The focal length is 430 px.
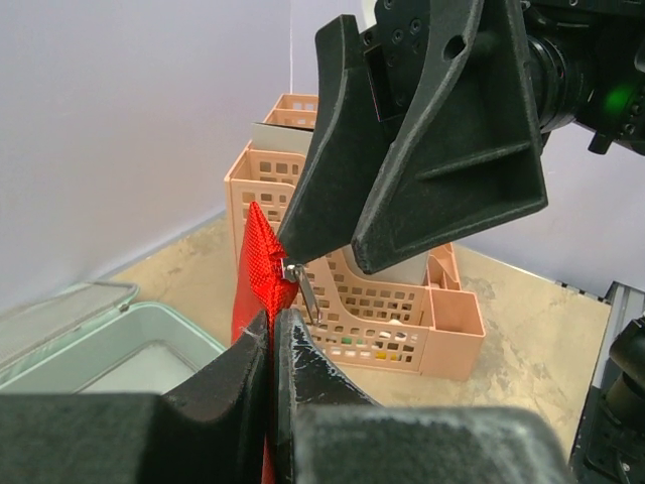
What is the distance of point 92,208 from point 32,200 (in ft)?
0.305

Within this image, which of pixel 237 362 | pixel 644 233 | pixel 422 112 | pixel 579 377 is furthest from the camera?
pixel 644 233

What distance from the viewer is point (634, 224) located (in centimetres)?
71.7

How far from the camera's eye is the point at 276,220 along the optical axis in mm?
481

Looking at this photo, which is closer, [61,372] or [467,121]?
[467,121]

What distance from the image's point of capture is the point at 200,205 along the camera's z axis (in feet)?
2.875

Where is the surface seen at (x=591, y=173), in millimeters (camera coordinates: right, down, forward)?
(435, -110, 718)

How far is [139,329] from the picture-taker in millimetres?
577

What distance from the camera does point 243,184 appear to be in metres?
0.459

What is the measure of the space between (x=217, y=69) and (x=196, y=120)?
0.333ft

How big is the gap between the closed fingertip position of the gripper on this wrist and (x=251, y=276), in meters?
0.019

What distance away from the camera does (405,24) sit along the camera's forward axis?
0.186m

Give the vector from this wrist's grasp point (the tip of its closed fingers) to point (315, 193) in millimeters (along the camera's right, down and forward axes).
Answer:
(11, -46, 31)

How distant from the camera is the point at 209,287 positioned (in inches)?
28.50

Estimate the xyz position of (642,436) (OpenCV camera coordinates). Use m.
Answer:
(0.379, 0.230, 0.523)

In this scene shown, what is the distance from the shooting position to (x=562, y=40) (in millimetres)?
219

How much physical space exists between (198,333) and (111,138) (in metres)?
0.354

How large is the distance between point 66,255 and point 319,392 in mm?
721

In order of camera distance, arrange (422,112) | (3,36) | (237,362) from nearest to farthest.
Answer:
(237,362), (422,112), (3,36)

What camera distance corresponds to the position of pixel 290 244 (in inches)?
6.70

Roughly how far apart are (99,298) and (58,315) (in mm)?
53

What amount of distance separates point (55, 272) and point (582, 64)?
2.388 ft

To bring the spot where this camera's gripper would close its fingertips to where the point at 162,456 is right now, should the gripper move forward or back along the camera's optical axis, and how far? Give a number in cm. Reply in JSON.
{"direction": "back", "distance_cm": 11.2}

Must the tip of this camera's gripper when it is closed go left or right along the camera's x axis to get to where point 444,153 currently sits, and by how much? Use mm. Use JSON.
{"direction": "right", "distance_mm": 57}

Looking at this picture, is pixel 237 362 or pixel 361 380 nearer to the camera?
pixel 237 362

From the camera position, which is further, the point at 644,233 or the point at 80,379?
the point at 644,233

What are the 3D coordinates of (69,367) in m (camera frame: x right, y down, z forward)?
(-0.310, 0.153, 0.510)
